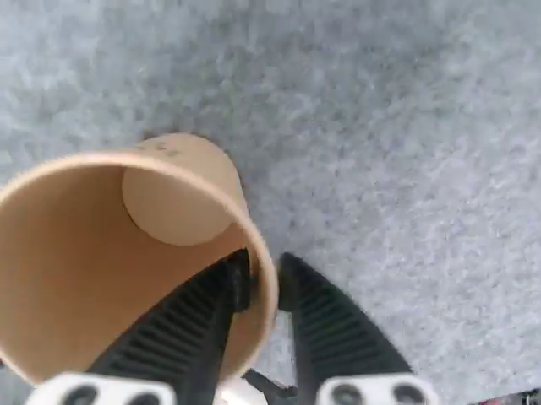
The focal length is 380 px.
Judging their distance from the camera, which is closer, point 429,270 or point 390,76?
point 390,76

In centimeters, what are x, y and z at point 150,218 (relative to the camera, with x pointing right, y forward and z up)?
(-5.7, 17.2, -0.7)

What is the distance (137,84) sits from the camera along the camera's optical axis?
0.160 metres

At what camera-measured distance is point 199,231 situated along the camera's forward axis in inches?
6.87

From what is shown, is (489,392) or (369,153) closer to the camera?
(369,153)

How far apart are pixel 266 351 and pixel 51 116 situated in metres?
0.153

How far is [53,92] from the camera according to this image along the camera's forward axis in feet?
0.527

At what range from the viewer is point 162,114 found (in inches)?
6.45

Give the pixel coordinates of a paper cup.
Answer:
(93,270)

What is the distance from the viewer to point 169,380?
0.080 meters

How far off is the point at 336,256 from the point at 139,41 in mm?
129

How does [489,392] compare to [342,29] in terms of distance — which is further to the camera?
[489,392]

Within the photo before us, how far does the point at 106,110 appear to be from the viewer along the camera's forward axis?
0.535ft

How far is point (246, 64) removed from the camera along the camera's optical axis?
0.159 metres

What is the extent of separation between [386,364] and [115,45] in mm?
152

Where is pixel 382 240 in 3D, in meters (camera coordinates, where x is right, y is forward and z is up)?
(0.051, 0.186, -0.019)

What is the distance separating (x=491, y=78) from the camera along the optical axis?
163mm
